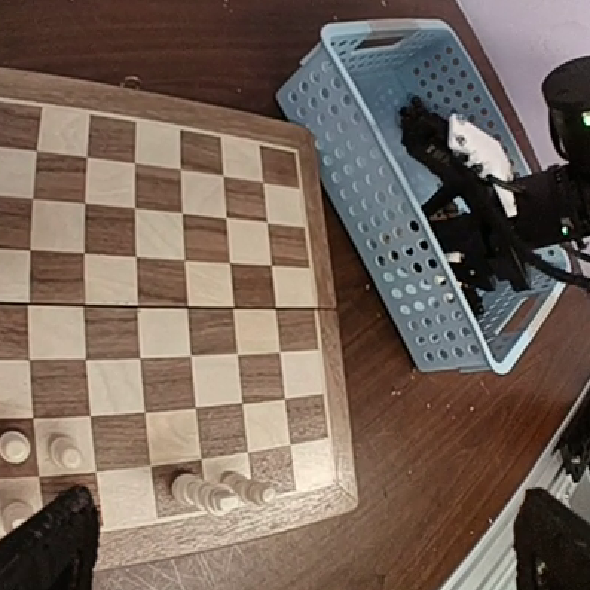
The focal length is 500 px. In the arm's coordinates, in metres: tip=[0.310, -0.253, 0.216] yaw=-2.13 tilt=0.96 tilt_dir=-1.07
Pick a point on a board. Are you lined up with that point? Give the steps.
Board: pixel (103, 275)
Where the gripper would land if lowered straight down: (108, 469)
Offset right in the picture ~ -0.014 m
Offset up in the picture ~ 0.104 m
Picture right, in the arm's axes = (cos(yaw), sin(yaw)) = (cos(-2.13), sin(-2.13)) = (-0.531, -0.848)
Picture up, in the arm's axes = (-sin(yaw), cos(yaw)) = (0.848, -0.531)
Move = offset right * picture right + offset up * picture up = -0.014 * (-0.531, -0.848) + 0.104 * (0.848, -0.531) = (0.096, -0.043) m
Target = tip + move = (0.310, -0.253) + (0.096, -0.043) = (0.406, -0.296) m
Distance to move = sqrt(0.096**2 + (-0.043)**2) = 0.105 m
Lined up (within 0.02 m)? 0.105 >= 0.02, so no
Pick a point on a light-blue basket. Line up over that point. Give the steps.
Light-blue basket: pixel (351, 86)
Where the gripper would land if lowered straight down: (108, 469)
Offset right in the picture ~ 0.116 m
Offset up in the picture ~ 0.254 m
Picture right, in the arm's axes = (cos(yaw), sin(yaw)) = (cos(-2.13), sin(-2.13)) = (-0.531, -0.848)
Picture up, in the arm's axes = (-sin(yaw), cos(yaw)) = (0.848, -0.531)
Move = offset right * picture right + offset up * picture up = 0.116 * (-0.531, -0.848) + 0.254 * (0.848, -0.531) = (0.154, -0.233) m
Target = tip + move = (0.310, -0.253) + (0.154, -0.233) = (0.464, -0.486) m
Distance to move = sqrt(0.154**2 + (-0.233)**2) = 0.279 m
Lined up before the move (within 0.02 m)? 0.279 >= 0.02, so no
